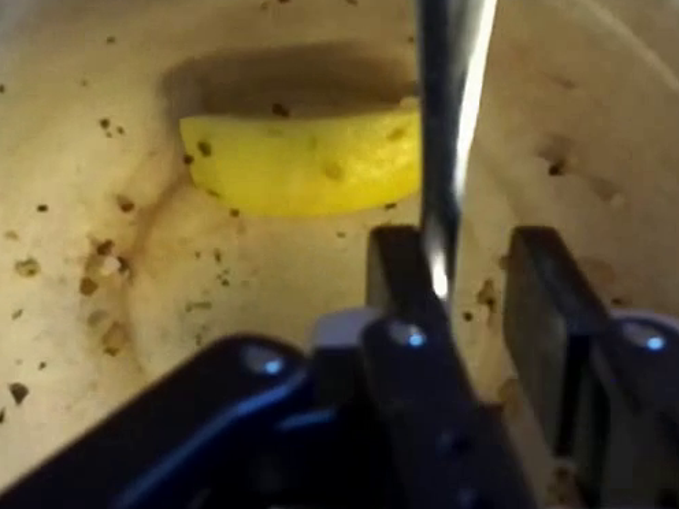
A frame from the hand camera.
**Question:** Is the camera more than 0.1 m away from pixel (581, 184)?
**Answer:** Yes

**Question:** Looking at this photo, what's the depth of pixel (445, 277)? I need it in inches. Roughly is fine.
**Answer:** 7

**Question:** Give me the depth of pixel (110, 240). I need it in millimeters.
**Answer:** 233

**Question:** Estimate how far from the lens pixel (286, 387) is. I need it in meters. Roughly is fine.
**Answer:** 0.12

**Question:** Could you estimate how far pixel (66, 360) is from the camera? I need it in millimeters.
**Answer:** 238

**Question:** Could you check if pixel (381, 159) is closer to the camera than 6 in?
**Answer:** No

